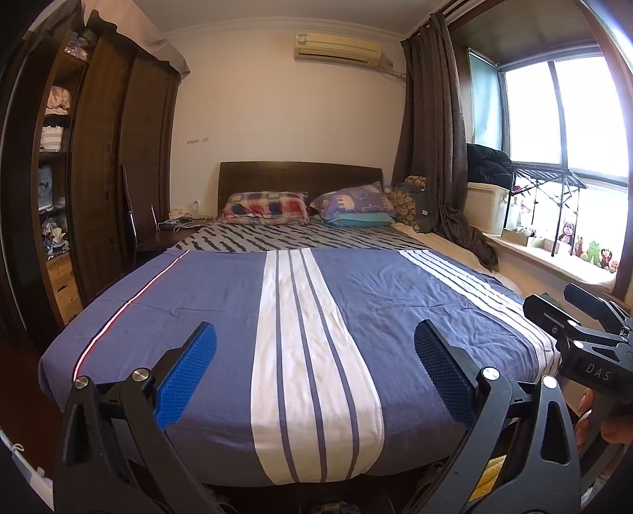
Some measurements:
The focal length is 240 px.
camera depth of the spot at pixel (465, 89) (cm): 142.3
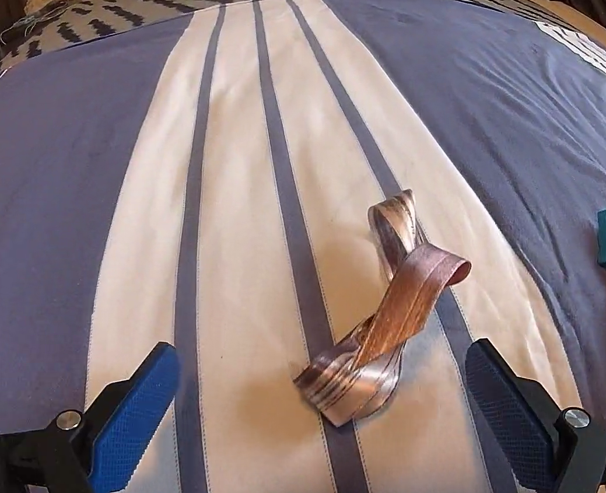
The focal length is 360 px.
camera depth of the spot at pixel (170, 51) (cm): 34.7
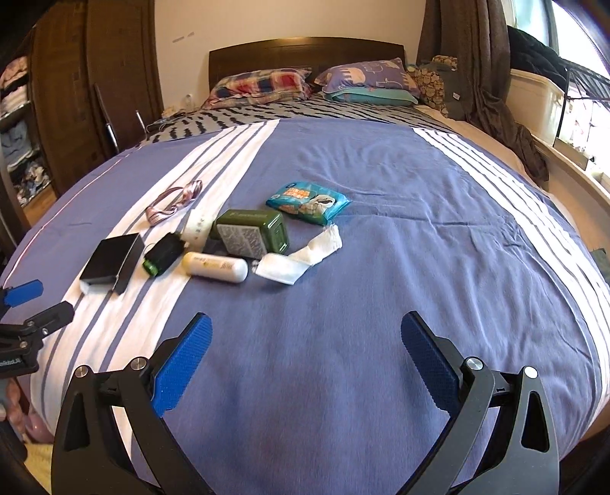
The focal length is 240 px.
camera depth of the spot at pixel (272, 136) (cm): 54.3
